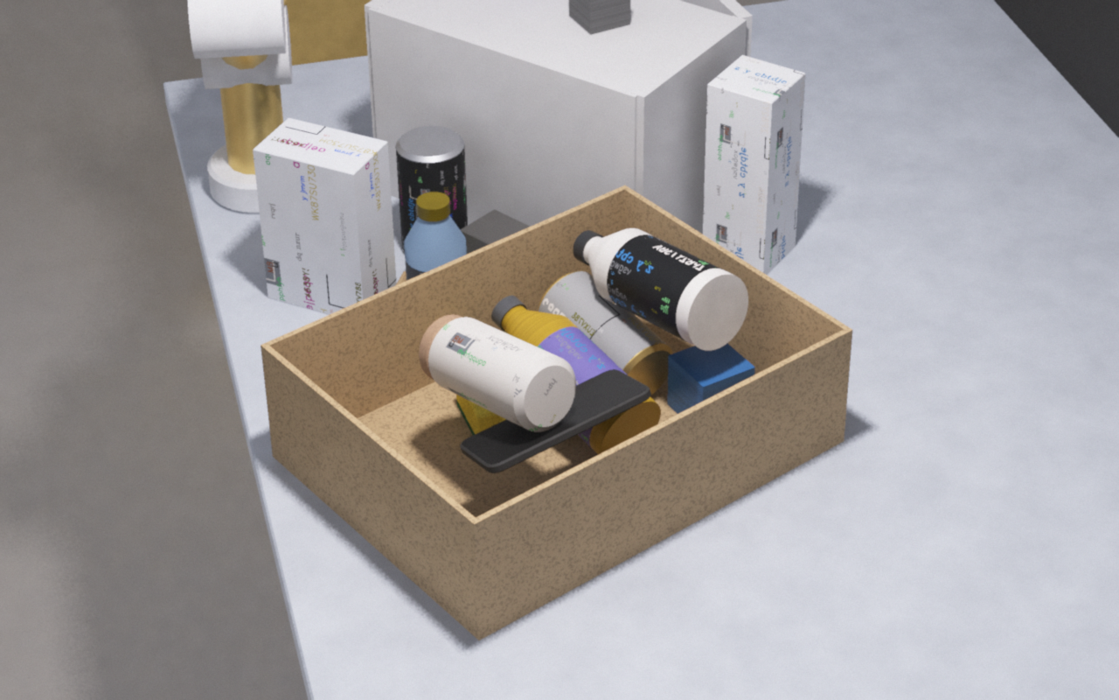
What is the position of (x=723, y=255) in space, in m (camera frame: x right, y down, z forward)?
(0.146, -0.084, 2.007)

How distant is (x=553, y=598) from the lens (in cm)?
181.4

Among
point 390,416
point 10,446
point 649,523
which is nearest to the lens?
point 649,523

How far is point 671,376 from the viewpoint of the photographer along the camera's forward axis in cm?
199.4

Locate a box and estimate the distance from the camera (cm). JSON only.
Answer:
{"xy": [754, 160], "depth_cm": 211.5}

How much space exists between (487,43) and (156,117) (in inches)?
90.65

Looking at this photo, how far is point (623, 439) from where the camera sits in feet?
6.268

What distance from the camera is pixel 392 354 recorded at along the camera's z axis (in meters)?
1.998

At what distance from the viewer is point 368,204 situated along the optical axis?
207.4 centimetres

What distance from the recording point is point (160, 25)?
4.630m

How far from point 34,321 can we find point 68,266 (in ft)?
0.550

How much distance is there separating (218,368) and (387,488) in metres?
1.907

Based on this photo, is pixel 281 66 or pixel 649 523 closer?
pixel 649 523

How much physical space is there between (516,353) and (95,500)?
1729mm

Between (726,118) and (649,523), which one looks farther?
(726,118)

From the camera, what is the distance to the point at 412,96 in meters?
2.223

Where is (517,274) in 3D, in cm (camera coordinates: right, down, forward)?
(-3.9, -6.9, 205.3)

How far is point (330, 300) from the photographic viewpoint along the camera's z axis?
6.992ft
